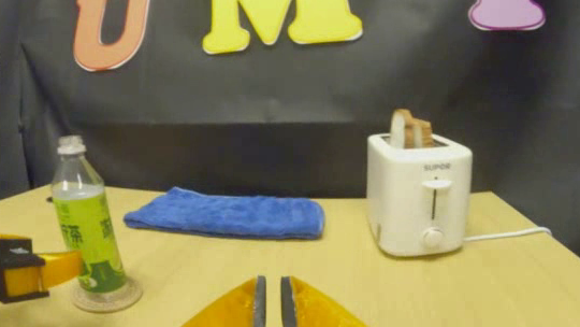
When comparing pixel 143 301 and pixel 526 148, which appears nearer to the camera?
pixel 143 301

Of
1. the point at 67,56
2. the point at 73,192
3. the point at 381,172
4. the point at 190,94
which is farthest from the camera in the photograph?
the point at 67,56

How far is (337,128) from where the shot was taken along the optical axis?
716 mm

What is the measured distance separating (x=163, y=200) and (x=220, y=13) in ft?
1.654

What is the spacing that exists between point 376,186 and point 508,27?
43.2 cm

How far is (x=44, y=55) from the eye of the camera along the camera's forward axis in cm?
95.5

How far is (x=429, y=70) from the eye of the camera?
62.6cm

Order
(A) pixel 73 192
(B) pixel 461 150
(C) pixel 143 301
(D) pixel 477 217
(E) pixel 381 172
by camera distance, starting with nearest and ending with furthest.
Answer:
(A) pixel 73 192, (C) pixel 143 301, (B) pixel 461 150, (E) pixel 381 172, (D) pixel 477 217

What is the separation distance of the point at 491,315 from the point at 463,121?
1.513 feet

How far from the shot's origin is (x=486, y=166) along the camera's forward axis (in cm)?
66.7

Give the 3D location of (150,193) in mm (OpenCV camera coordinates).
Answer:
(-364, 89, 877)

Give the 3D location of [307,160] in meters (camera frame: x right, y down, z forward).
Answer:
(0.039, -0.008, 0.766)

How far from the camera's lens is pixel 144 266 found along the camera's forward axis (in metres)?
0.463

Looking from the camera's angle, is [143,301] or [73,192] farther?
[143,301]

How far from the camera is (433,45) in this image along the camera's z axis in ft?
1.987

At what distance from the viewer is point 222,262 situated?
485mm

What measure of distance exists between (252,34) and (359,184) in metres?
0.438

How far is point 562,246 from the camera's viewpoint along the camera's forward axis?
0.407 m

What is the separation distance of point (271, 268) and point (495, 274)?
306 millimetres

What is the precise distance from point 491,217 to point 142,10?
1.005m

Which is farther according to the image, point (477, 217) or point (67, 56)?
point (67, 56)

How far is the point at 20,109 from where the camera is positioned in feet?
3.347

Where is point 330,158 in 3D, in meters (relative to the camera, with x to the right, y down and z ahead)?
(0.087, -0.013, 0.748)
